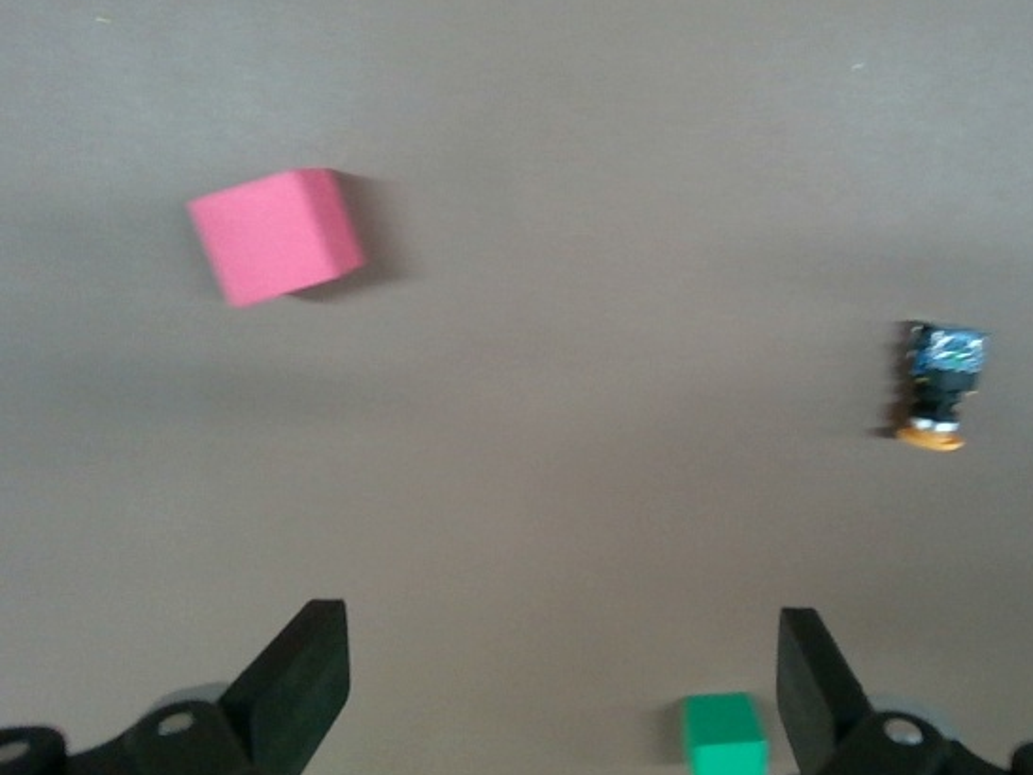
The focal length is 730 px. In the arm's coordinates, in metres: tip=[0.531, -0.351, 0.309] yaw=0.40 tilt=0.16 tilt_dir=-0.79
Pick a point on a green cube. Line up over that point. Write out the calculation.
Green cube: pixel (724, 736)
Going straight down, the gripper lands at: (564, 354)
Error right in the image ≈ 0.102 m
Error up in the image ≈ -0.270 m
Image right, in the arm's axes = (cos(yaw), sin(yaw)) = (cos(0.40), sin(0.40)) = (0.921, 0.389)
Image up, in the arm's axes = (-sin(yaw), cos(yaw)) = (-0.389, 0.921)
Move = error right * image right + error up * image up = 0.102 * (0.921, 0.389) + (-0.270) * (-0.389, 0.921) = (0.199, -0.209) m
Goal = tip + move = (0.531, -0.351) + (0.199, -0.209) = (0.730, -0.560) m
Length of the move = sqrt(0.199^2 + (-0.209)^2) = 0.289 m
Lined up already (within 0.02 m)? 0.289 >= 0.02, so no
